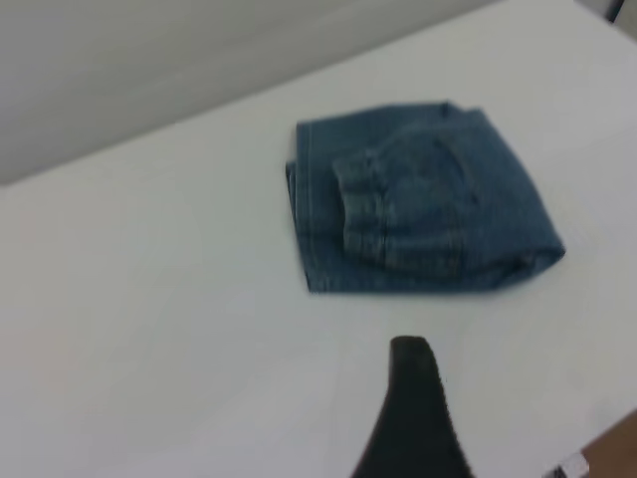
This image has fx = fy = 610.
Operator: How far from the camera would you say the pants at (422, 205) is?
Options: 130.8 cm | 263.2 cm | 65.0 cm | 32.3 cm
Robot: 65.0 cm
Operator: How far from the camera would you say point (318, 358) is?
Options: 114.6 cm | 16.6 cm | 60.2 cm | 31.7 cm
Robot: 60.2 cm
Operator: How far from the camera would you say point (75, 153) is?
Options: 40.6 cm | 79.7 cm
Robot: 79.7 cm
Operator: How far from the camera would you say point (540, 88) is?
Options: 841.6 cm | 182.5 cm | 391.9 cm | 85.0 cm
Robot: 85.0 cm
